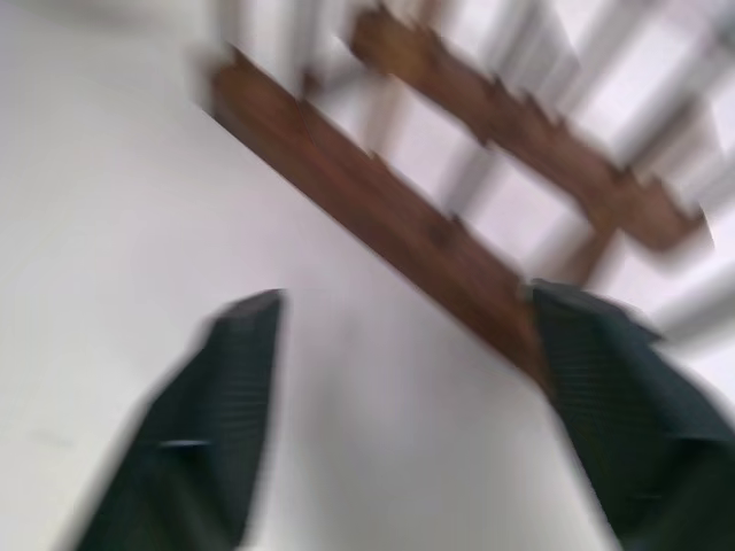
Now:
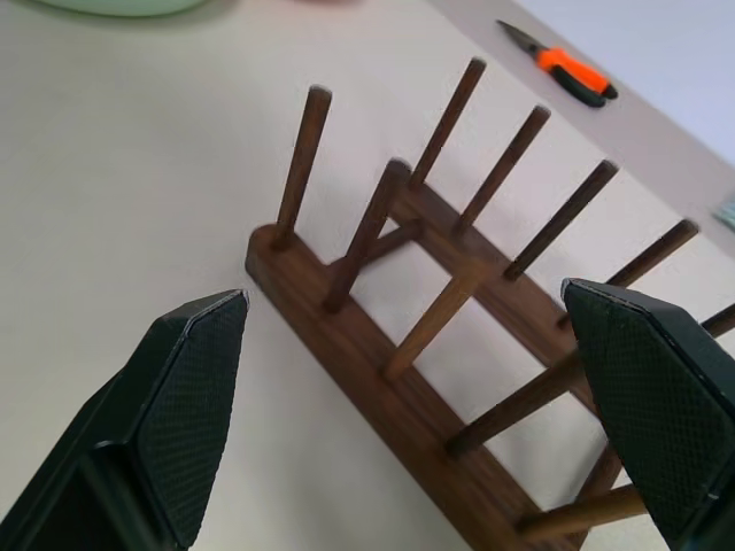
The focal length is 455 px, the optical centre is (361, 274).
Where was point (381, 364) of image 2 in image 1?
[356, 169]
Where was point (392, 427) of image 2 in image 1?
[379, 228]
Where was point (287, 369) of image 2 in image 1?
[267, 196]
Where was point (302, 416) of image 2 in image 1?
[288, 234]
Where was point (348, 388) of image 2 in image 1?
[330, 203]
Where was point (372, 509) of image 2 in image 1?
[370, 306]
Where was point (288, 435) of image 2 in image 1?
[276, 252]
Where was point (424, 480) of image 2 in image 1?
[419, 275]
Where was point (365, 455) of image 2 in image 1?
[357, 262]
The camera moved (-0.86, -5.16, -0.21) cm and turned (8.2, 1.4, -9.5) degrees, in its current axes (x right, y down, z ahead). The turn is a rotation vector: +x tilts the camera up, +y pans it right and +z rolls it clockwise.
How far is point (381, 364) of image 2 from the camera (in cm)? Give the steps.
Same point in image 1: (356, 169)
Lens distortion: small
With the camera's turn undone = (356, 169) rotated by (-8.2, -1.4, 9.5) degrees = (357, 235)
Disparity in y = 235 − 364 = -129 px
Pixels from centre = 235 − 274 = -39 px
Depth = (focal length × move down − pixels from centre × move ahead) / disparity = (455 × (-5.16) − (-39) × (-0.21)) / (-129) = (-2347.8 − 8.19) / (-129) = -2355.99 / (-129) = 18.3 cm
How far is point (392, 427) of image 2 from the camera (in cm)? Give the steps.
Same point in image 1: (379, 228)
Lens distortion: small
With the camera's turn undone = (379, 228) rotated by (-8.2, -1.4, 9.5) degrees = (370, 296)
Disparity in y = 296 − 427 = -131 px
Pixels from centre = 296 − 274 = 22 px
Depth = (focal length × move down − pixels from centre × move ahead) / disparity = (455 × (-5.16) − 22 × (-0.21)) / (-131) = (-2347.8 − (-4.62)) / (-131) = -2343.18 / (-131) = 17.9 cm
